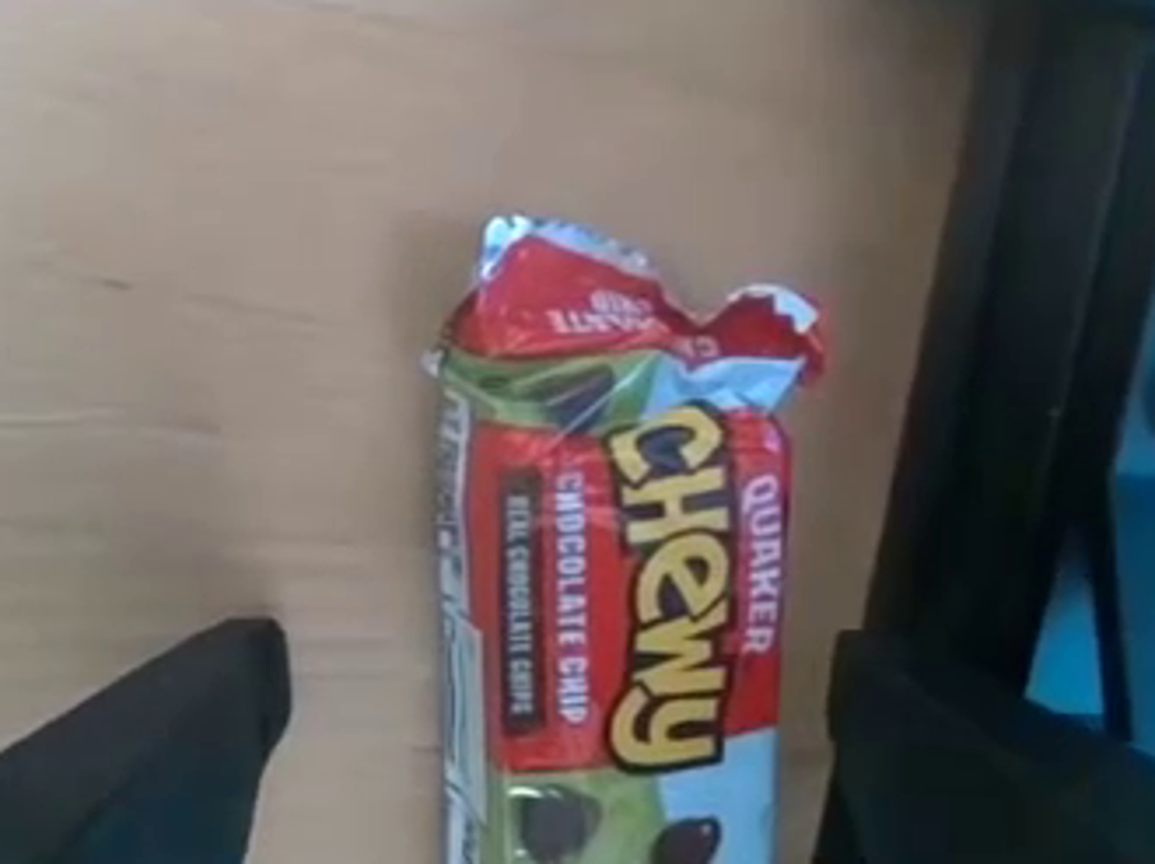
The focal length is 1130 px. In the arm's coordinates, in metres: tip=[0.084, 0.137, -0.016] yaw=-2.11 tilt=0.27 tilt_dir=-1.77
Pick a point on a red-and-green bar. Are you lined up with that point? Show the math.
Red-and-green bar: at (603, 617)
Spot straight below the gripper: (553, 665)
Offset right in the image ≈ 0.001 m
Offset up in the image ≈ 0.009 m
Image right, in the arm's axes = (cos(yaw), sin(yaw)) = (cos(-2.11), sin(-2.11)) = (-0.513, -0.858)
Image up, in the arm's axes = (-sin(yaw), cos(yaw)) = (0.858, -0.513)
Move = offset right × image right + offset up × image up = 0.001 × (-0.513, -0.858) + 0.009 × (0.858, -0.513) = (0.007, -0.005) m
New position = tip + move = (0.084, 0.137) + (0.007, -0.005) = (0.091, 0.132) m
Distance to move = √(0.007² + (-0.005)²) = 0.009 m
Lined up (within 0.02 m)? 0.009 < 0.02, so yes
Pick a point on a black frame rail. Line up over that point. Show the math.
Black frame rail: at (1079, 337)
Spot straight below the gripper: (553, 665)
Offset right in the image ≈ 0.040 m
Offset up in the image ≈ 0.032 m
Image right, in the arm's axes = (cos(yaw), sin(yaw)) = (cos(-2.11), sin(-2.11)) = (-0.513, -0.858)
Image up, in the arm's axes = (-sin(yaw), cos(yaw)) = (0.858, -0.513)
Move = offset right × image right + offset up × image up = 0.040 × (-0.513, -0.858) + 0.032 × (0.858, -0.513) = (0.007, -0.051) m
New position = tip + move = (0.084, 0.137) + (0.007, -0.051) = (0.091, 0.086) m
Distance to move = √(0.007² + (-0.051)²) = 0.051 m
Lined up to begin with (within 0.02 m)? 0.051 ≥ 0.02, so no
